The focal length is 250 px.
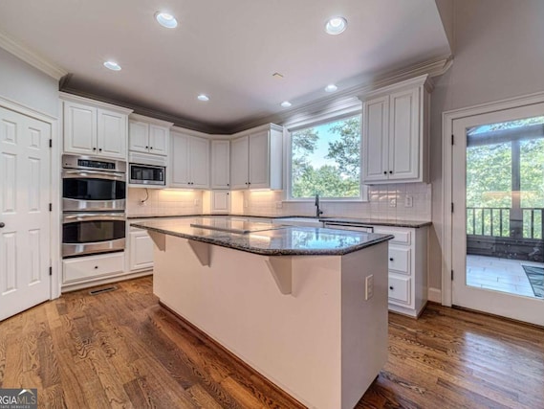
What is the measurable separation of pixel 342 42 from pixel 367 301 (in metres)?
2.28

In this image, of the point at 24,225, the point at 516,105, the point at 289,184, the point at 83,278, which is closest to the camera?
the point at 516,105

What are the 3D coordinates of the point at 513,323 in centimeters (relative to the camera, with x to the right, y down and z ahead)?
(228, 112, 225)

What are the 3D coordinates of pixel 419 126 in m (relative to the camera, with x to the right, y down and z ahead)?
(1.56, -0.82, 2.56)

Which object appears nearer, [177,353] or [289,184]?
[177,353]

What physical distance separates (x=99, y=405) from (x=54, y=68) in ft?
11.0

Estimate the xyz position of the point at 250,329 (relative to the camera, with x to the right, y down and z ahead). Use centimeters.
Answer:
(-14, 83, 167)

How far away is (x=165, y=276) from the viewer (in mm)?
2681

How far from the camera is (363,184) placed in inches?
124

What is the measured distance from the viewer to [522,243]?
228cm

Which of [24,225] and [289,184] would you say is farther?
[289,184]

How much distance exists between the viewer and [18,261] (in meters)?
2.69

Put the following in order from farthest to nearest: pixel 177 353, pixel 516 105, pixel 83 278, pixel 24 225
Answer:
pixel 83 278, pixel 24 225, pixel 516 105, pixel 177 353

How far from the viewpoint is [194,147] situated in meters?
4.71

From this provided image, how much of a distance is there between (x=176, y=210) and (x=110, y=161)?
55.9 inches

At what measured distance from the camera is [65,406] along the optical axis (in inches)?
56.6

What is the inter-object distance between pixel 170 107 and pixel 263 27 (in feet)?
8.32

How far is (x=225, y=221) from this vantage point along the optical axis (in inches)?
98.8

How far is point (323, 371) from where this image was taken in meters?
1.27

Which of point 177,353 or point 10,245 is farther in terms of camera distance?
point 10,245

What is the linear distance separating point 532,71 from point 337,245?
271cm

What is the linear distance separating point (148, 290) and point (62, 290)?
101cm

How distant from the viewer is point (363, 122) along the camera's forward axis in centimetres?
300
